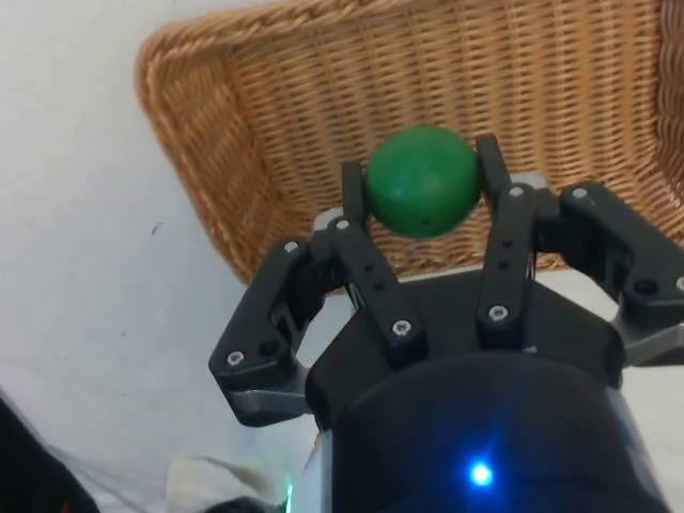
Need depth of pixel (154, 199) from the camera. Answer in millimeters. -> approx. 465 millimeters
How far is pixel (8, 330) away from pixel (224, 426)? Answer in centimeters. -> approx. 21.6 centimeters
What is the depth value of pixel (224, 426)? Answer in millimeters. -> approx. 646 millimeters
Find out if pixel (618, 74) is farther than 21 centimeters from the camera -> yes
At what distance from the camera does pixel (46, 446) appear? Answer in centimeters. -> approx. 69.8 centimeters
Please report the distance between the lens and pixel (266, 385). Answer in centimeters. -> approx. 15.6 centimeters
